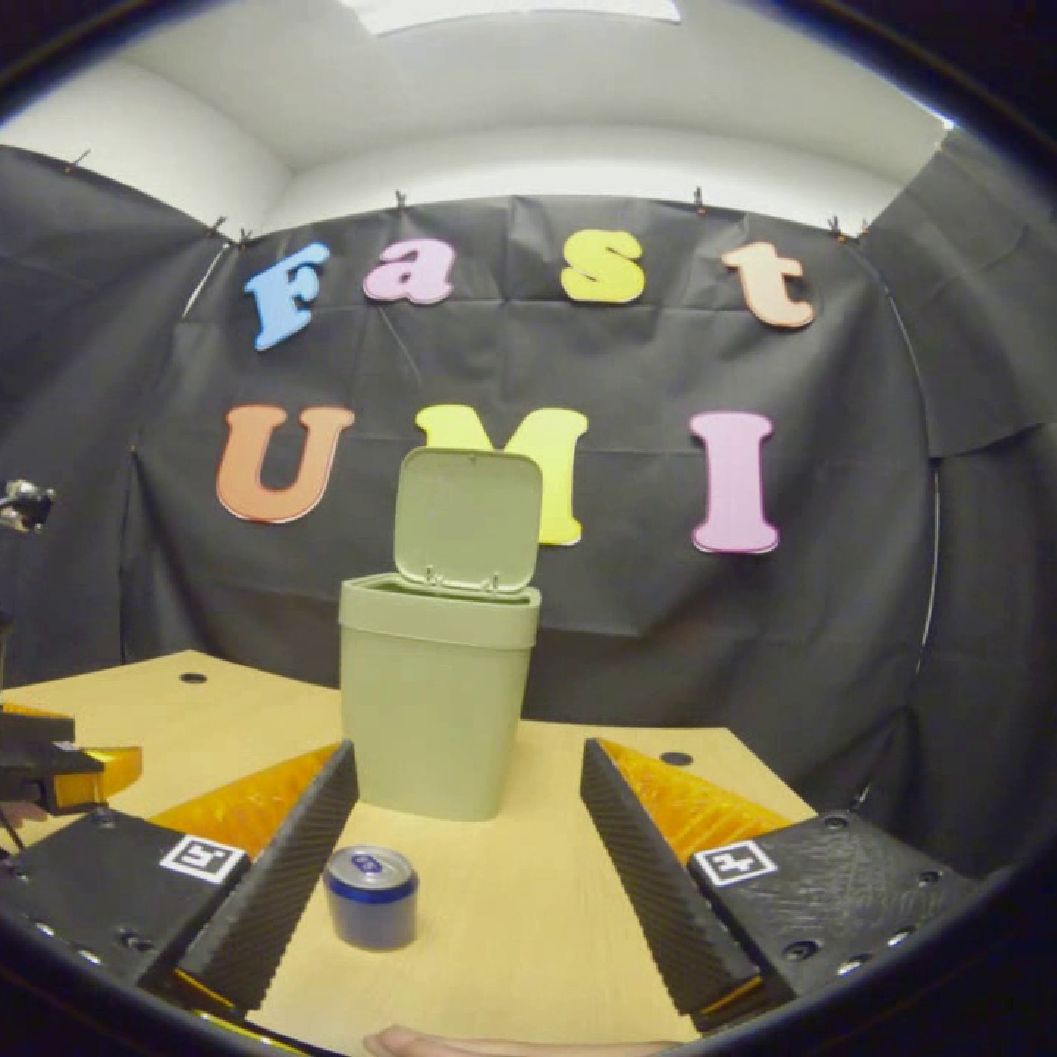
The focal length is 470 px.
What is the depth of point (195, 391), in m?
0.969
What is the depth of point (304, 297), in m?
1.006
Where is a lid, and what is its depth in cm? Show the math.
Pixel: (469, 496)
Edge pixels: (397, 513), (537, 524)
Apparent size = sqrt((537 - 397)^2 + (524 - 513)^2) = 140 px
Actual size: about 18.9 cm
Depth = focal length * actual size / apparent size = 470 * 18.9 / 140 = 63.5 cm
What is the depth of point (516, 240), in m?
0.913
